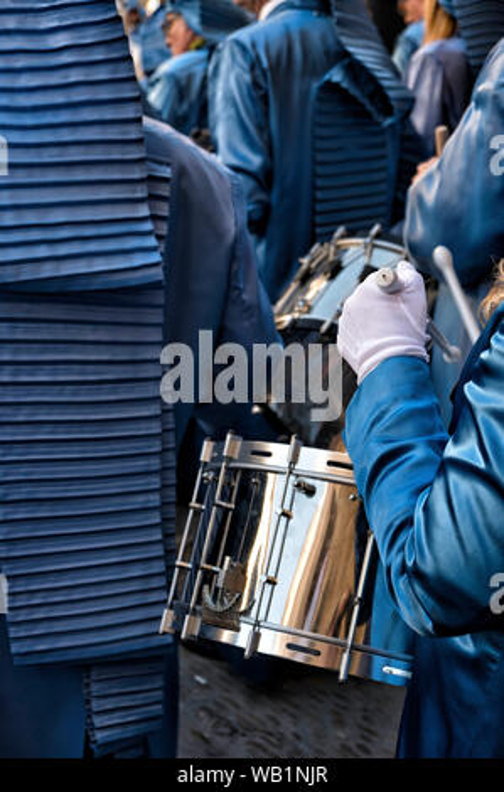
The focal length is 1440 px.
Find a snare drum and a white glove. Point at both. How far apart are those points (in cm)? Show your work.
Snare drum: at (282, 561), depth ≈ 222.5 cm
White glove: at (383, 322), depth ≈ 195.0 cm
Offset in the image plane ≈ 38.0 cm
Depth offset = 222.5 − 195.0 = 27.5 cm
Distance = √(offset in the image plane² + depth offset²) = √(38.0² + 27.5²) = 46.9 cm
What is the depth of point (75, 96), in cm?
230.8
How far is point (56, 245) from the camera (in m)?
2.313
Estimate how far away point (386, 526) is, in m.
1.854
